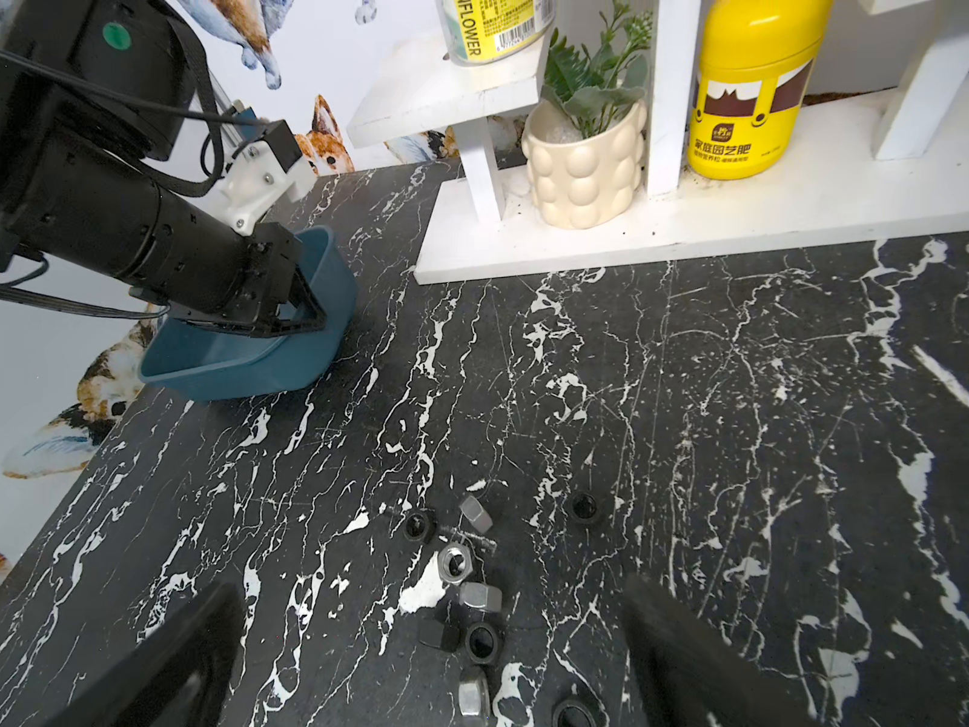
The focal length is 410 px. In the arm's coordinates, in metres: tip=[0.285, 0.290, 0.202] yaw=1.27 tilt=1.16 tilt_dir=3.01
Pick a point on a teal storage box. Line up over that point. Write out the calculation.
Teal storage box: pixel (245, 365)
Where the gripper would land: (549, 666)
Offset right in the image ≈ -0.219 m
Offset up in the image ≈ 0.202 m
Image right, in the arm's axes = (cos(yaw), sin(yaw)) = (cos(1.27), sin(1.27)) = (0.296, 0.955)
Image up, in the arm's axes = (-sin(yaw), cos(yaw)) = (-0.955, 0.296)
Move = offset right · image right + offset up · image up = -0.219 · (0.296, 0.955) + 0.202 · (-0.955, 0.296) = (-0.258, -0.149) m
Target = tip + move = (0.285, 0.290) + (-0.258, -0.149) = (0.027, 0.141) m
Distance to move = √((-0.258)² + (-0.149)²) = 0.298 m
Lined up to begin with (within 0.02 m)? 0.298 ≥ 0.02, so no
